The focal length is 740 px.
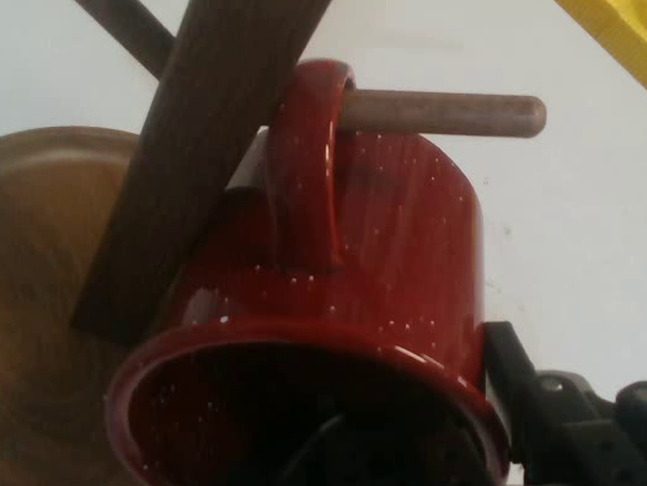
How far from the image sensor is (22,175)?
0.910ft

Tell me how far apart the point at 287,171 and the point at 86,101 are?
0.691 feet

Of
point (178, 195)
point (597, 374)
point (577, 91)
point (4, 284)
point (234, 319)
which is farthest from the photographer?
point (577, 91)

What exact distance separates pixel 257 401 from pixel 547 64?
0.38 m

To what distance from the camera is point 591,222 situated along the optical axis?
43.0 centimetres

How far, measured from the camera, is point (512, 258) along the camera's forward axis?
38.7cm

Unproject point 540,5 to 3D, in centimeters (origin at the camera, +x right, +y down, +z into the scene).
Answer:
(15.6, -17.1, 53.4)

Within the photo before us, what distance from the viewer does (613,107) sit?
50.5 centimetres

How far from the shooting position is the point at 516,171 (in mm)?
425

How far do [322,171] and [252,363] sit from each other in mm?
78

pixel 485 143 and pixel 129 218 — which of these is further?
pixel 485 143

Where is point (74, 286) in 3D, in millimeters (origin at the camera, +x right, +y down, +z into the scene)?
(-90, 16, 273)

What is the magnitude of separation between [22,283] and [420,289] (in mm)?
169

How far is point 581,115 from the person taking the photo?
1.587 ft

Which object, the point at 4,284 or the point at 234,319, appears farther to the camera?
the point at 4,284

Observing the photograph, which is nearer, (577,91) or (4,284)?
(4,284)

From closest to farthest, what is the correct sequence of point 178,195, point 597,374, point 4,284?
point 178,195 → point 4,284 → point 597,374

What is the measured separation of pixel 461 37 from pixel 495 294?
187mm

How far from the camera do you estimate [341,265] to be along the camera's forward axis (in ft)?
0.48

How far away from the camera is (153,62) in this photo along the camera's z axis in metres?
0.17

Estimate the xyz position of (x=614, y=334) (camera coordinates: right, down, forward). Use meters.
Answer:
(0.153, 0.048, 0.390)

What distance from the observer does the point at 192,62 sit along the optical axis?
0.528ft

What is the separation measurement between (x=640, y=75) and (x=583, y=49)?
317 millimetres
